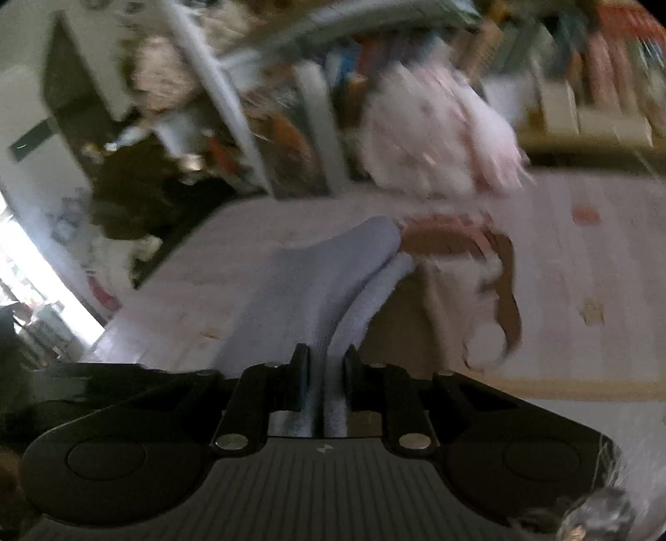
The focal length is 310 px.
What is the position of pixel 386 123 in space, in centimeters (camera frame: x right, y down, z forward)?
(8.5, -20.0, 36.2)

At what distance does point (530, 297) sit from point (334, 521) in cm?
24.5

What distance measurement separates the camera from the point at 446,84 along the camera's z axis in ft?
0.972

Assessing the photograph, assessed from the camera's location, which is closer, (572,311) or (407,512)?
(407,512)

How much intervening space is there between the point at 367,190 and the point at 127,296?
23.56 inches

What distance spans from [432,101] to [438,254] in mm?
180

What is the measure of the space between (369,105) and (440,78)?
0.116 m

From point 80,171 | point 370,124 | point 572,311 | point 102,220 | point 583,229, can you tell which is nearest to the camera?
point 572,311

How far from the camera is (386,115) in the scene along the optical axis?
0.356m

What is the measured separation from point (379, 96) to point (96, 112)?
75.03 inches

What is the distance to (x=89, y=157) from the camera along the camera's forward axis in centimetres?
166.5

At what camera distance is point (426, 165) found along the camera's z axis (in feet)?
1.151

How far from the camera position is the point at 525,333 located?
0.637ft

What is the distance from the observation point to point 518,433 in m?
0.051

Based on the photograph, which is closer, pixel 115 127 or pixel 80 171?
pixel 115 127

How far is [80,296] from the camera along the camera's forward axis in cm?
203.2

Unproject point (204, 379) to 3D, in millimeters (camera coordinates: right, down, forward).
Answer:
(-34, 30, 82)

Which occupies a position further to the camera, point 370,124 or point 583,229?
point 370,124

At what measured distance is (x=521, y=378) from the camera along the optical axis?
0.171 m

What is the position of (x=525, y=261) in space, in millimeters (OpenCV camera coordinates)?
(187, -14, 241)

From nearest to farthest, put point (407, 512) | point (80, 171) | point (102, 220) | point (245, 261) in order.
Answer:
1. point (407, 512)
2. point (245, 261)
3. point (102, 220)
4. point (80, 171)

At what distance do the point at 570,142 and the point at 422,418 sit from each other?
44.3cm

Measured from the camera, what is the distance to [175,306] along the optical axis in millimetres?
455
